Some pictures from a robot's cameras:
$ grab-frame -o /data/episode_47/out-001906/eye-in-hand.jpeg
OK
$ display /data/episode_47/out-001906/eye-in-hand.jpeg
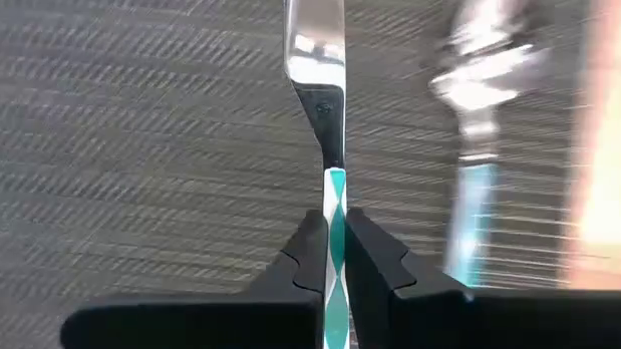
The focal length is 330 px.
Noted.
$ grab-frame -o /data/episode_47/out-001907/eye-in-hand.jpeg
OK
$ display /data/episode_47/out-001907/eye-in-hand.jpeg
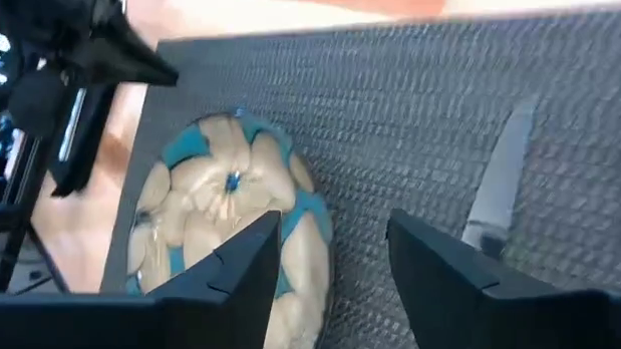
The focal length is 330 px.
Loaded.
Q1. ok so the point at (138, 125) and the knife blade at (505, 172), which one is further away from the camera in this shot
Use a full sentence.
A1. Comparing the point at (138, 125) with the knife blade at (505, 172), the object at greater depth is the point at (138, 125).

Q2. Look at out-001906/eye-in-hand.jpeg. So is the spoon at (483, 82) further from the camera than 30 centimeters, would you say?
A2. No.

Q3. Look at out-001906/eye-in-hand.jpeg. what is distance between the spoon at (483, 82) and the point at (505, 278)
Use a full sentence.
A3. The point at (505, 278) lies at a distance from the spoon at (483, 82) of about 9.9 centimeters.

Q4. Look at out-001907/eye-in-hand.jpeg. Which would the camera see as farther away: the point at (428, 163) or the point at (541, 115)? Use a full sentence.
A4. As for the point at (428, 163) and the point at (541, 115), the farther away is the point at (428, 163).

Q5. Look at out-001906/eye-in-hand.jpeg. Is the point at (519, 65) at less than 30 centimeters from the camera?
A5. Yes.

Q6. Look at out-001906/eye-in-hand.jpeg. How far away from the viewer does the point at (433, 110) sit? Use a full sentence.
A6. Measured from the camera, the point at (433, 110) is 15.9 centimeters away.

